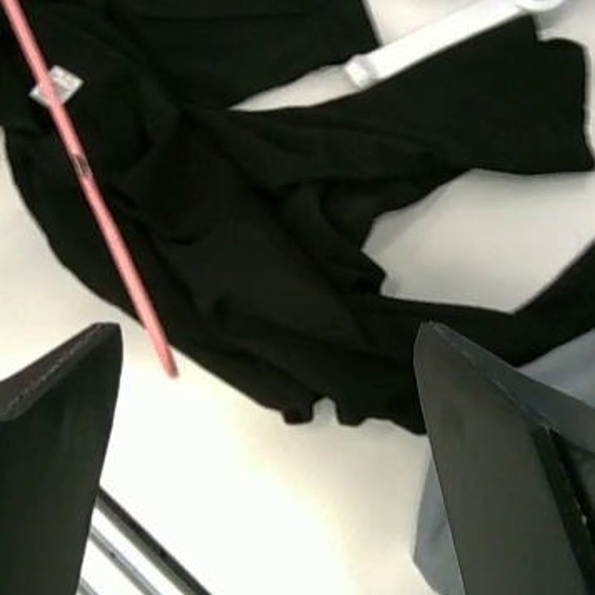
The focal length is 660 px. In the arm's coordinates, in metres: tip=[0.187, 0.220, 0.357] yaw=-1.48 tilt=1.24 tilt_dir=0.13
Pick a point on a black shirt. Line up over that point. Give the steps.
Black shirt: pixel (232, 197)
Spot straight below the gripper: (320, 443)
Offset right in the picture ≈ -0.056 m
Offset up in the picture ≈ 0.169 m
Picture right, in the arm's axes = (cos(yaw), sin(yaw)) = (cos(-1.48), sin(-1.48)) = (0.091, -0.996)
Picture up, in the arm's axes = (-sin(yaw), cos(yaw)) = (0.996, 0.091)
Move = offset right · picture right + offset up · picture up = -0.056 · (0.091, -0.996) + 0.169 · (0.996, 0.091) = (0.163, 0.071) m
New position = tip + move = (0.187, 0.220) + (0.163, 0.071) = (0.350, 0.291) m
Distance to move = √(0.163² + 0.071²) = 0.178 m
Lined up already (within 0.02 m)? 0.178 ≥ 0.02, so no
